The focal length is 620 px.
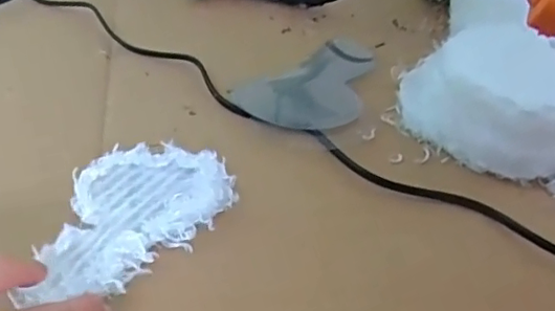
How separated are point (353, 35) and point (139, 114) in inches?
7.33

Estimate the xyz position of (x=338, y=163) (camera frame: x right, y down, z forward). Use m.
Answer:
(0.038, 0.005, 0.383)

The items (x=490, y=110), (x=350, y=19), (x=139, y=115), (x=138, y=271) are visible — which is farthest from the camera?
(x=350, y=19)

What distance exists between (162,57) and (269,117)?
0.105 metres

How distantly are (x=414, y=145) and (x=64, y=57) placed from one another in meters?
0.261

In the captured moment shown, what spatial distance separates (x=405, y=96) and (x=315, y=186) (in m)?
0.102

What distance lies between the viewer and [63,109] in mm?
419

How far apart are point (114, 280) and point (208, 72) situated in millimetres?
187

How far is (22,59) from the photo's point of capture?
0.451 metres

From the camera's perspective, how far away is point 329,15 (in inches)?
20.36

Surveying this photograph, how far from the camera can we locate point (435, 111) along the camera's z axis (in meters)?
0.396

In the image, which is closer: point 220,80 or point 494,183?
point 494,183

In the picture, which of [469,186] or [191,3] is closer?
[469,186]

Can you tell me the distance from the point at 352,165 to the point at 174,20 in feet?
0.686

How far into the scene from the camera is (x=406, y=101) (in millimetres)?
425

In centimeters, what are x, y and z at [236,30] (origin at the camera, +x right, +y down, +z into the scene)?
(-3.3, -9.8, 49.1)

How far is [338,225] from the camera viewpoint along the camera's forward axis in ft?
1.160

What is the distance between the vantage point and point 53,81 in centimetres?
43.9

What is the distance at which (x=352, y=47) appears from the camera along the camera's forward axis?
481mm

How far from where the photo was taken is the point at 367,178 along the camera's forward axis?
0.375 metres

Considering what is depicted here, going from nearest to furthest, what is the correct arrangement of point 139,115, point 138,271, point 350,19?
point 138,271 < point 139,115 < point 350,19

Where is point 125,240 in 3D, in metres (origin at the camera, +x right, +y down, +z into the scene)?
(-0.080, 0.045, 0.324)
